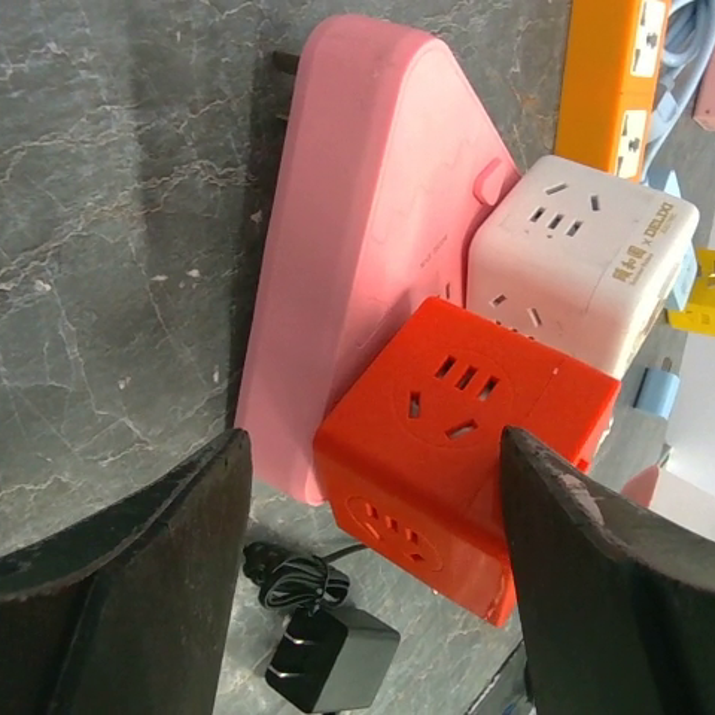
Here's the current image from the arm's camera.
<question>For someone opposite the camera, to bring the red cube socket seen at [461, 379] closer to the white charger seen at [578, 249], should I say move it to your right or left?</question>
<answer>left</answer>
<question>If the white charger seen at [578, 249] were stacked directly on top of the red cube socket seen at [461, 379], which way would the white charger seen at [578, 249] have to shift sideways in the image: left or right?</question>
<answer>left</answer>
